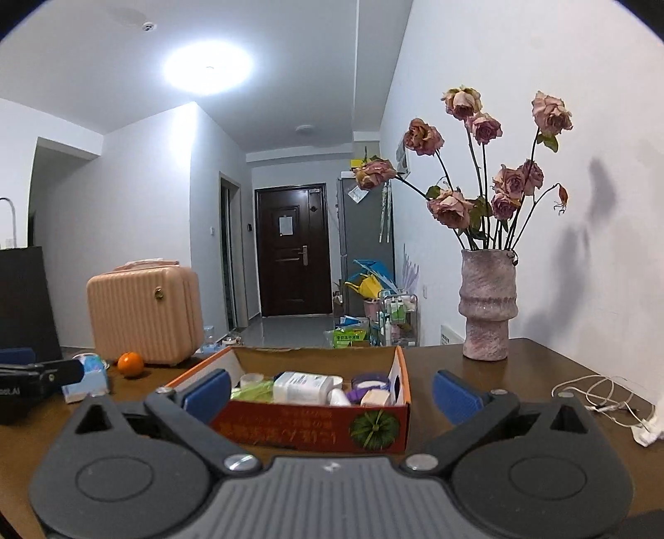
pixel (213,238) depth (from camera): 3.34 m.
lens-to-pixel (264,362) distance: 0.58 m.
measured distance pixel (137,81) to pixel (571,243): 3.30 m.
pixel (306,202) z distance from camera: 4.88 m.
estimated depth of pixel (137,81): 1.89 m.
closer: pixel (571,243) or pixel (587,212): Pixel (587,212).
